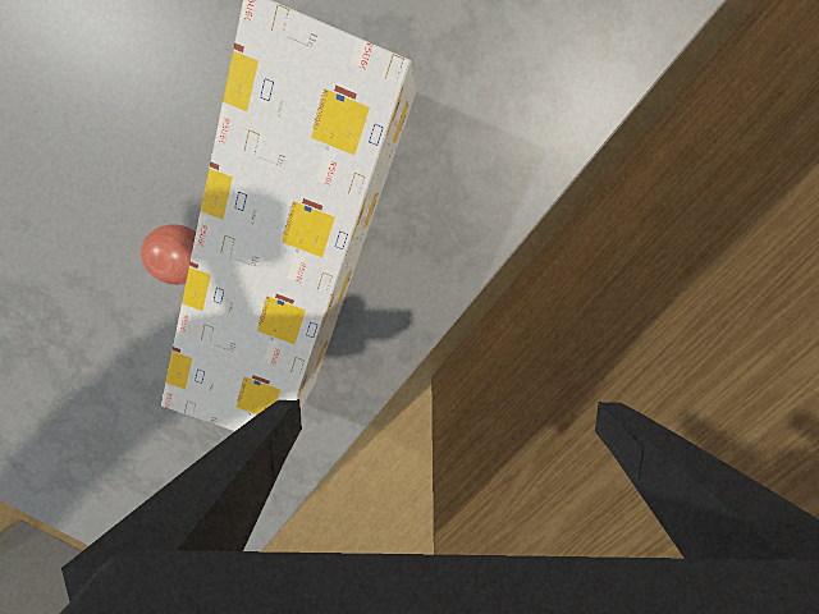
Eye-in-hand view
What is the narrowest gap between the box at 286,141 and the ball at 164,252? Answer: 19 mm
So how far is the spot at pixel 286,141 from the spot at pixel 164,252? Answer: 129 mm
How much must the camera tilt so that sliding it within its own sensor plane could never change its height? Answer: 19 degrees
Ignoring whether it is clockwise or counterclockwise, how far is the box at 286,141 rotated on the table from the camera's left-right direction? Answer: 69 degrees
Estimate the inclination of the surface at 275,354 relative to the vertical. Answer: 90 degrees
